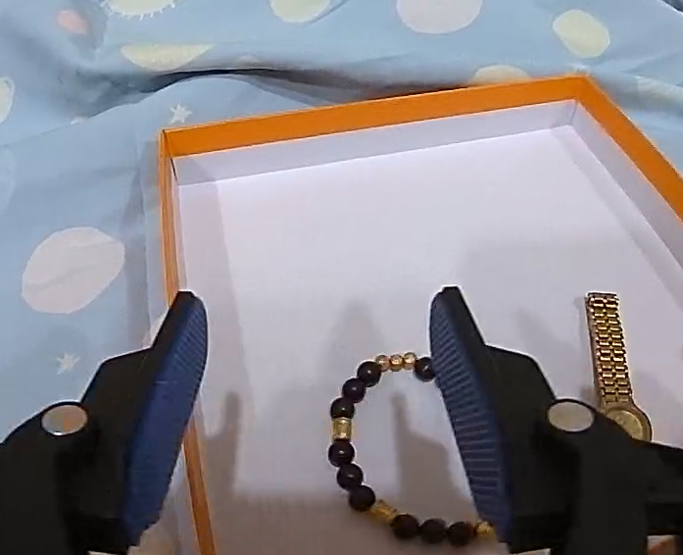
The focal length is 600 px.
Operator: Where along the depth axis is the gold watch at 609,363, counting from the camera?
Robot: About 201 mm
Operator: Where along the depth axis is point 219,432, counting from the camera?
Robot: About 189 mm
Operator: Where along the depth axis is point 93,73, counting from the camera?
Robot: About 262 mm
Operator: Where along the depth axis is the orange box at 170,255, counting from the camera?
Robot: About 204 mm
